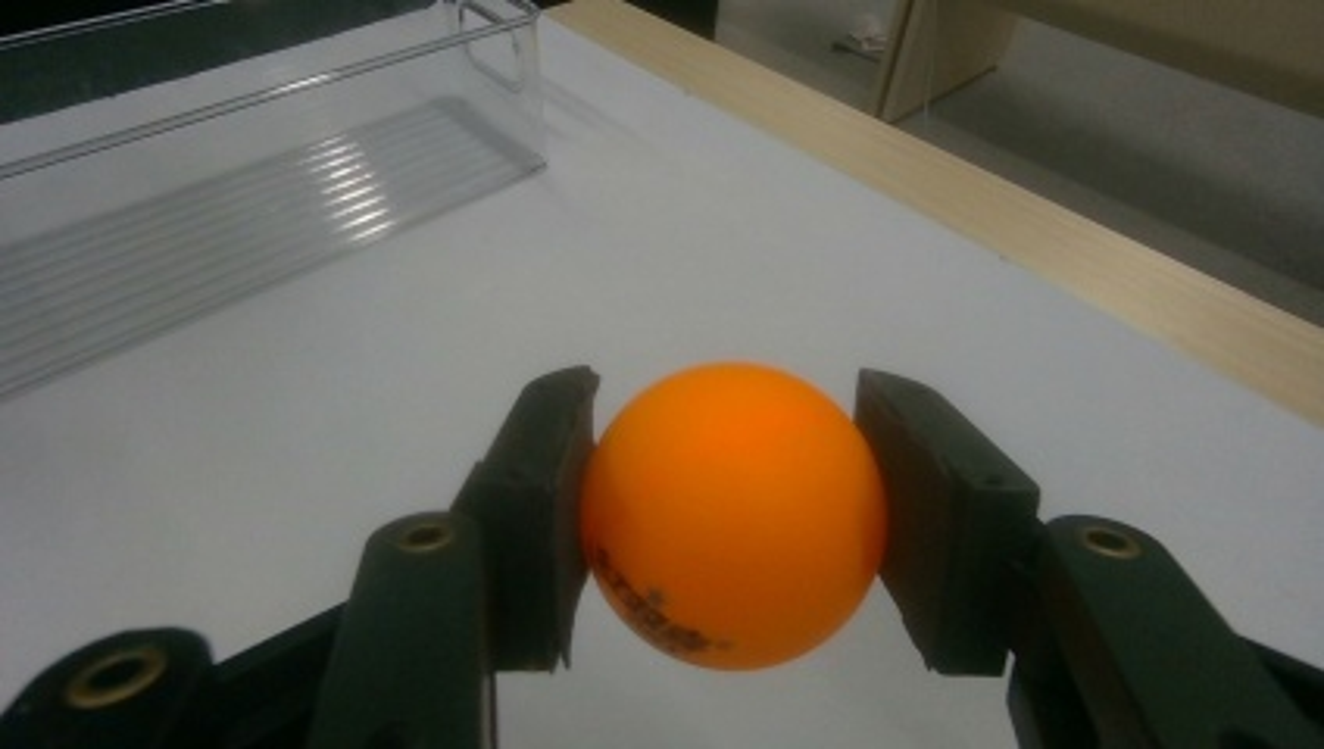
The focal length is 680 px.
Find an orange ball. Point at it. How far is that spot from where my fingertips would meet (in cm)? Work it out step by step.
Where the fingertips would meet: at (714, 413), depth: about 11.2 cm
Orange ball: at (732, 507), depth: about 7.3 cm
Ahead = object depth - fingertip depth = 7.3 - 11.2 = -3.9 cm
Right of the fingertips: about -0.1 cm
Down from the fingertips: about 0.8 cm
Distance = sqrt(ahead^2 + right^2 + down^2) = sqrt((-3.9)^2 + (-0.1)^2 + 0.8^2) = 4.0 cm
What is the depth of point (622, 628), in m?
0.188
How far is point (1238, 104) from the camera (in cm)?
184.9
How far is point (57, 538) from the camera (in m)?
0.201
